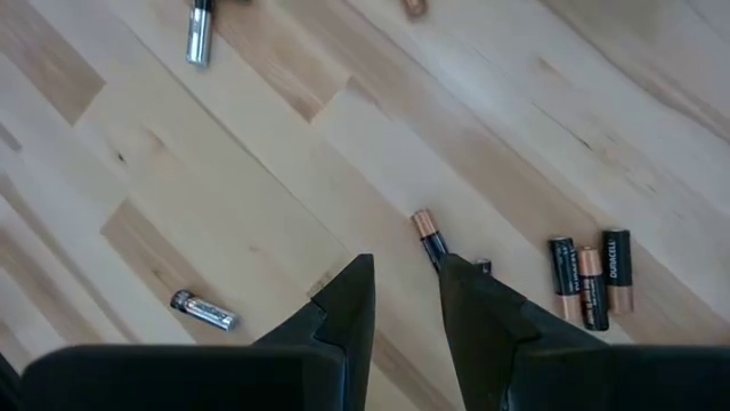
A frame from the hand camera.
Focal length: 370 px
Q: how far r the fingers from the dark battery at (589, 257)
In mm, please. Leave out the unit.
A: 161
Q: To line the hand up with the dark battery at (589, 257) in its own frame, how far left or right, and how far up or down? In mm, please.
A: 119 to the right; 47 down
